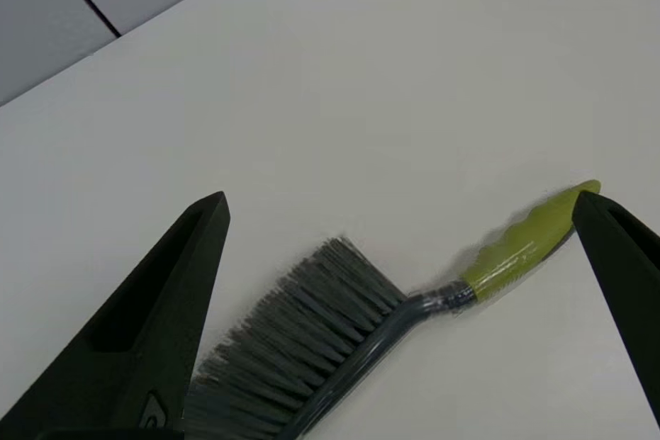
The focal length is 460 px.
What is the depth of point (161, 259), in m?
0.094
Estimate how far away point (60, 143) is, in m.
0.354
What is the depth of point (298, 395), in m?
0.250
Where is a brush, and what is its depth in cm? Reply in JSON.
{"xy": [323, 327], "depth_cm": 25.8}
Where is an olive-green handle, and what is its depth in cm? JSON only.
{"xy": [531, 239], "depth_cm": 28.2}
